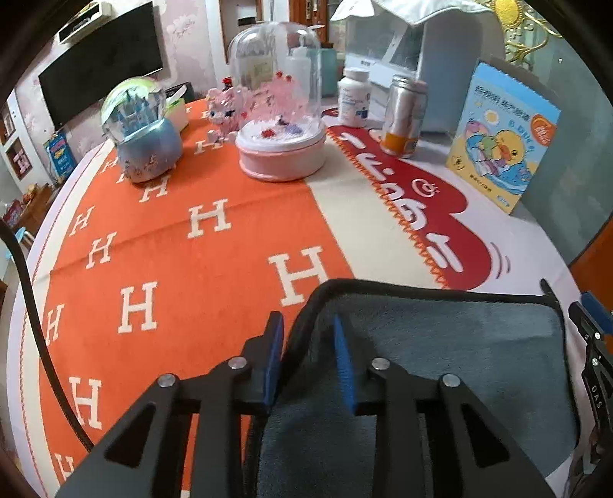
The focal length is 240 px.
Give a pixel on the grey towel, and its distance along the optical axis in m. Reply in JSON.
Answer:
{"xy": [451, 352], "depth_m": 0.131}

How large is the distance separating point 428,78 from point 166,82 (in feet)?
6.100

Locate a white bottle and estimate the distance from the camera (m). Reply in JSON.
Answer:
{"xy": [354, 95], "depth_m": 0.291}

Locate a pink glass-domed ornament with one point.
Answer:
(279, 115)

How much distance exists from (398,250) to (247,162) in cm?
18.1

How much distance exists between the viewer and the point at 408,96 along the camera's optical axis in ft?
0.704

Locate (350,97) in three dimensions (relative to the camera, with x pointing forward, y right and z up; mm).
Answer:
(295, 69, 250)

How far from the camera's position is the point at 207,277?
0.589 feet

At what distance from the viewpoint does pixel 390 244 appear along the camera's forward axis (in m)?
0.197

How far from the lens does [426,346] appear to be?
0.441 feet

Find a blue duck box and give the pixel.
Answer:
(502, 142)

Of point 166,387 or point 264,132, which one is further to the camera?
point 264,132

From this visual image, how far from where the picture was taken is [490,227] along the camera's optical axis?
214 millimetres

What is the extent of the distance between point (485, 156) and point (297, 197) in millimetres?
254

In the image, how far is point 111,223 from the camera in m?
0.223

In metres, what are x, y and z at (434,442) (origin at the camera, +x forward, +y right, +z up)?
(0.051, 0.043, -0.060)

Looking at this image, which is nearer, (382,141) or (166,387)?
(166,387)

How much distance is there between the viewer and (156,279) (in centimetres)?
17.8

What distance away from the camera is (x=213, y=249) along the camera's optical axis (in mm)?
195

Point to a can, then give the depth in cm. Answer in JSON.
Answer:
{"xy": [402, 115], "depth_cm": 23.7}

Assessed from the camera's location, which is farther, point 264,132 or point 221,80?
point 221,80

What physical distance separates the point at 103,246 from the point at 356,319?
0.282 meters

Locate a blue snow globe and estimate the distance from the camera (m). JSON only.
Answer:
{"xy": [141, 130], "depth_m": 0.215}
